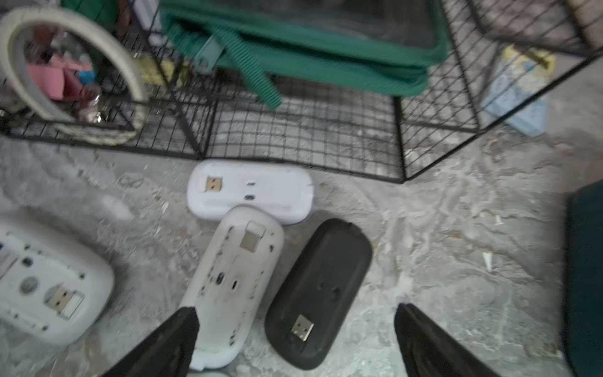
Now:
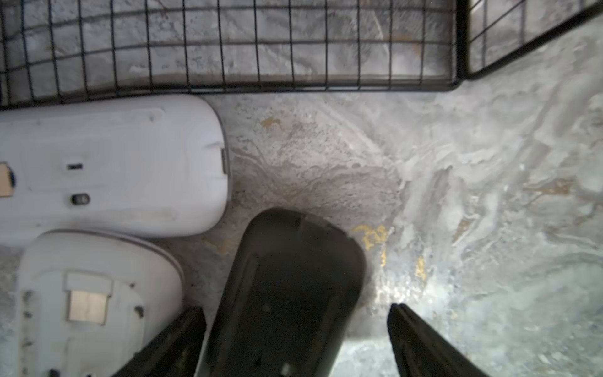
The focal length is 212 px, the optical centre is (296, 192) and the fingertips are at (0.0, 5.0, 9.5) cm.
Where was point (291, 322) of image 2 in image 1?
[339, 264]
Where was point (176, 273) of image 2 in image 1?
[283, 239]
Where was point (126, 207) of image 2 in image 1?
[270, 203]
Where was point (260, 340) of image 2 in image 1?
[325, 273]
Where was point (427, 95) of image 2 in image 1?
[391, 184]
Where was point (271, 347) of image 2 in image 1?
[329, 277]
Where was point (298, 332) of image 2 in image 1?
[344, 272]
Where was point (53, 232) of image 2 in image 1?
[241, 205]
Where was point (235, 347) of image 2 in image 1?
[312, 274]
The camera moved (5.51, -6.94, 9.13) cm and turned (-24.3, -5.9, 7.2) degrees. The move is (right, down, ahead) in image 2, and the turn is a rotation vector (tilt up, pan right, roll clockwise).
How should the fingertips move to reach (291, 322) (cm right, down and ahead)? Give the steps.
In image 1: (339, 264)
Lens distortion: small
Without the rotation = (339, 264) rotated by (24.3, 5.9, -7.2) degrees = (363, 165)
Disparity in y = 165 − 322 = -157 px
Pixels from centre = 165 − 192 = -27 px
Depth = (focal length × move down − pixels from centre × move ahead) / disparity = (212 × (-6.94) − (-27) × 9.13) / (-157) = (-1471.28 − (-246.51)) / (-157) = -1224.77 / (-157) = 7.8 cm
Right of the camera ≈ -0.2 cm
Down from the camera ≈ 4.5 cm
Offset = (right, down, depth) − fingertips = (-0.2, 4.5, 7.8) − (0.0, 5.0, 9.5) = (-0.2, -0.5, -1.7) cm
Is that point where the fingertips would close? maybe
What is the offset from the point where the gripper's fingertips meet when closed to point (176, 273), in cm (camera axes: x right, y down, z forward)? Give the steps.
In image 1: (283, 239)
Lens distortion: small
Without the rotation = (283, 239) rotated by (24.3, 5.9, -7.2) degrees = (305, 148)
Disparity in x = 305 − 176 = 129 px
Pixels from centre = 305 − 296 = 9 px
Depth = (focal length × move right − pixels from centre × move ahead) / disparity = (212 × 5.51 − 9 × 9.13) / 129 = (1168.12 − 82.17) / 129 = 1085.95 / 129 = 8.4 cm
Right of the camera ≈ -4.8 cm
Down from the camera ≈ 3.0 cm
Offset = (right, down, depth) − fingertips = (-4.8, 3.0, 8.4) − (0.0, 5.0, 9.5) = (-4.8, -2.0, -1.1) cm
Is that point where the fingertips would close? no
